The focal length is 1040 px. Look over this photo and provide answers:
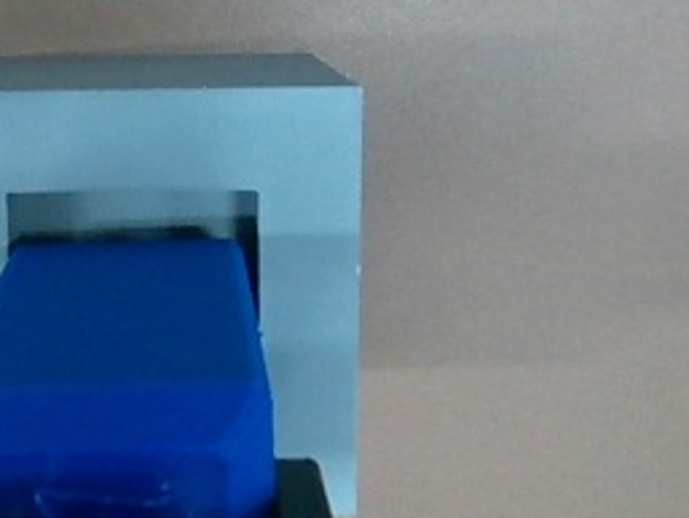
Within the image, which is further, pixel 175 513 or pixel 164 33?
pixel 164 33

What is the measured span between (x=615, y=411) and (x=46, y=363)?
21.1 cm

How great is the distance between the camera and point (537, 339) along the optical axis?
0.308 metres

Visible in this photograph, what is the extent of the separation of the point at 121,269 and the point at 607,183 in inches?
6.39

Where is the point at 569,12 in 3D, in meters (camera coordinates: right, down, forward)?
(0.060, -0.067, 0.286)

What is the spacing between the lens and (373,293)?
0.976 ft

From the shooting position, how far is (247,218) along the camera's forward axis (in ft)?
0.690

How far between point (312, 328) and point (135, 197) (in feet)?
0.146

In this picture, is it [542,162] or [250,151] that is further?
[542,162]

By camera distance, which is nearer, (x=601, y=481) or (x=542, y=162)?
(x=542, y=162)

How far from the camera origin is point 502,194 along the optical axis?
0.971 ft

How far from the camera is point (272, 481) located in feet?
0.460

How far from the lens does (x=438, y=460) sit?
31.3cm

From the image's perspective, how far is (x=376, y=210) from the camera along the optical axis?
0.291 meters

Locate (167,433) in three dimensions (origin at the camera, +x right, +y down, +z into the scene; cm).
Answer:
(-2.3, 2.3, 13.7)

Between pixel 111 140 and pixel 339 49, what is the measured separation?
0.322ft

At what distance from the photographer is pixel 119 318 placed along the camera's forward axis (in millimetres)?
164

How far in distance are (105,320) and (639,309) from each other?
191 mm

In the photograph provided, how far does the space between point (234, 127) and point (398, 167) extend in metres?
0.096

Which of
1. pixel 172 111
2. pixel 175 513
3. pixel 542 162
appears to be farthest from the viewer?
pixel 542 162

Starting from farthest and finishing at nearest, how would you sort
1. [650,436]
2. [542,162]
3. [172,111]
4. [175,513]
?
[650,436] → [542,162] → [172,111] → [175,513]

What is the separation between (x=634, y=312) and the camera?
311 millimetres

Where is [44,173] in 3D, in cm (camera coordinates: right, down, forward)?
(-5.9, -1.7, 19.8)
